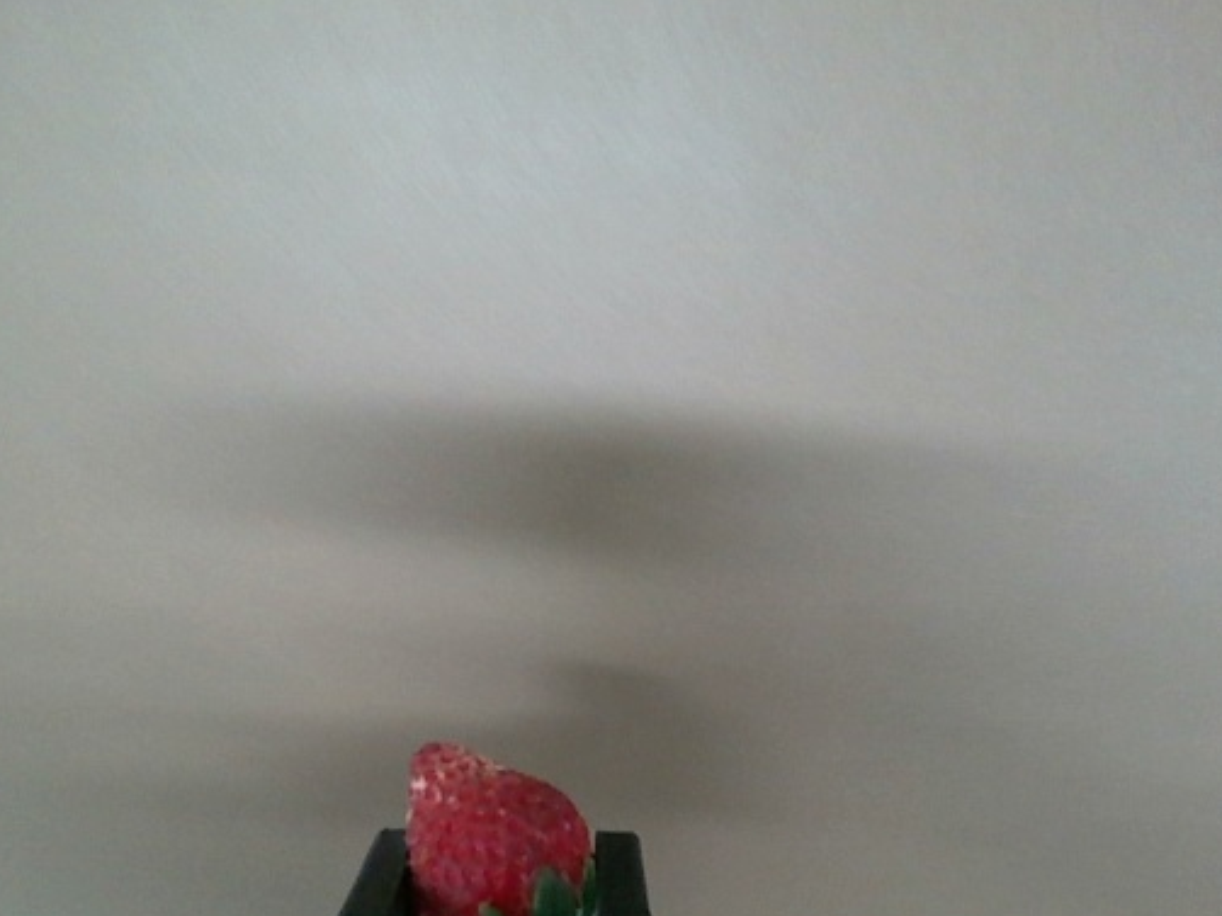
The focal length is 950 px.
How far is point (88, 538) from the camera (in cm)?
23.6
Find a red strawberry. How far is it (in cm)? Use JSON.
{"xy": [499, 846], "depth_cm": 13.9}
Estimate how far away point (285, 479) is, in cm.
23.2
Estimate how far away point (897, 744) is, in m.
0.247
